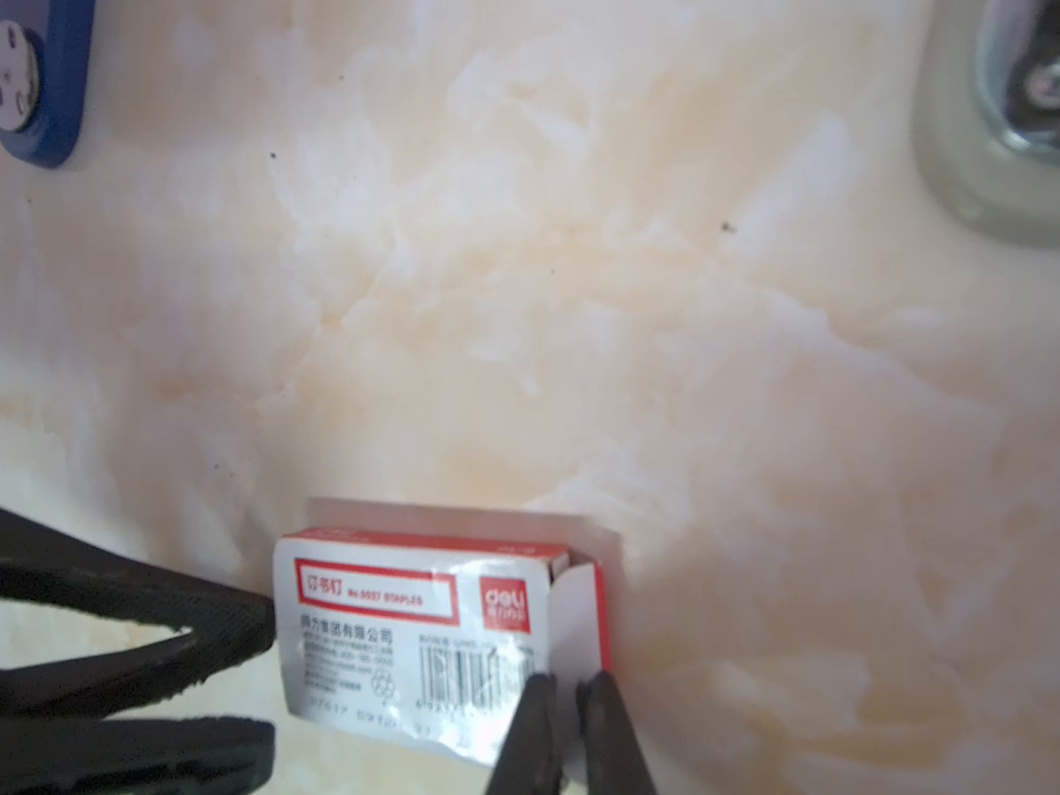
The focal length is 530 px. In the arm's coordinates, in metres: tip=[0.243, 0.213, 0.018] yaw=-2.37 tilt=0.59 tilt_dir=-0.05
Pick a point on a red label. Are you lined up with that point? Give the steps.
Red label: at (506, 604)
Going straight down, the gripper lands at: (585, 673)
Offset right in the picture ≈ -0.012 m
Offset up in the picture ≈ 0.015 m
Picture right, in the arm's axes = (cos(yaw), sin(yaw)) = (cos(-2.37), sin(-2.37)) = (-0.717, -0.697)
Picture up, in the arm's axes = (-sin(yaw), cos(yaw)) = (0.697, -0.717)
Move = offset right × picture right + offset up × picture up = -0.012 × (-0.717, -0.697) + 0.015 × (0.697, -0.717) = (0.019, -0.002) m
New position = tip + move = (0.243, 0.213) + (0.019, -0.002) = (0.262, 0.211) m
Distance to move = √(0.019² + (-0.002)²) = 0.019 m
Lined up (within 0.02 m)? 0.019 < 0.02, so yes
